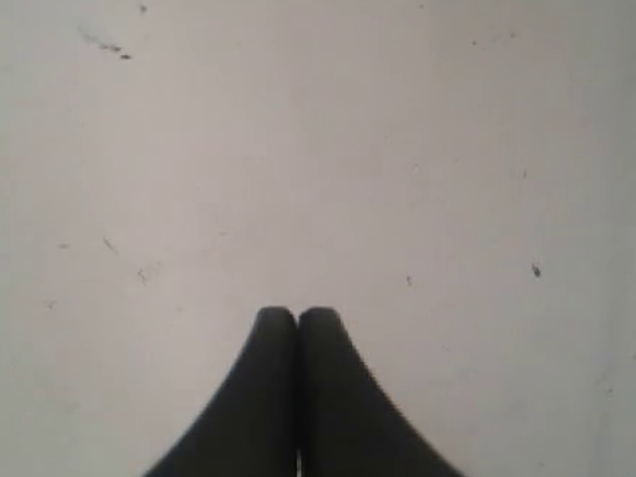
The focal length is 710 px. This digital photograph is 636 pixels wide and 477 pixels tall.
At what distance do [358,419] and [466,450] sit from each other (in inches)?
8.19

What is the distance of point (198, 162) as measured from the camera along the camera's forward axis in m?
0.221

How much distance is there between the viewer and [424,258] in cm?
23.8

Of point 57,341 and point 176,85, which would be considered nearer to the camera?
point 176,85

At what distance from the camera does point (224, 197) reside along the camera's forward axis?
227 millimetres

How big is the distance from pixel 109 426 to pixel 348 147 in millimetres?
144

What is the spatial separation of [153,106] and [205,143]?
0.063 ft

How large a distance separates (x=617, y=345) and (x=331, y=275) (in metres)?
0.101

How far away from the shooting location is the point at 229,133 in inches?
8.50

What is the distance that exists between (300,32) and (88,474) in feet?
0.638

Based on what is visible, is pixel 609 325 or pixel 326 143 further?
pixel 609 325

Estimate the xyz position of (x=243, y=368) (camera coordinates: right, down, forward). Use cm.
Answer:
(-1.0, 1.7, 9.6)

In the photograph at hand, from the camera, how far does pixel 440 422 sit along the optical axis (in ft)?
0.895

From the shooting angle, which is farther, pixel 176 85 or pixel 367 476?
pixel 176 85

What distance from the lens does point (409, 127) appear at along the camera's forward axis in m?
0.215

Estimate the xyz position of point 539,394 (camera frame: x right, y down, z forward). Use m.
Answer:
(0.078, 0.055, 0.265)

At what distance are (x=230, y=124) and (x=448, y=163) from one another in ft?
0.223

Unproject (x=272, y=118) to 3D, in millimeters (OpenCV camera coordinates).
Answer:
(-14, -36, 213)

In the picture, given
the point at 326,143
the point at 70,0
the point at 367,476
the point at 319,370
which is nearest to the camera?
the point at 367,476

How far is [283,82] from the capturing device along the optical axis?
20.8cm

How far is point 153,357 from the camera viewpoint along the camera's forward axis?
0.260 metres

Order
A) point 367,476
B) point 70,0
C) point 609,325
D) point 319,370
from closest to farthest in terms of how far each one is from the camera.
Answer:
point 367,476 → point 319,370 → point 70,0 → point 609,325

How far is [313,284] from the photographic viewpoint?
0.244m
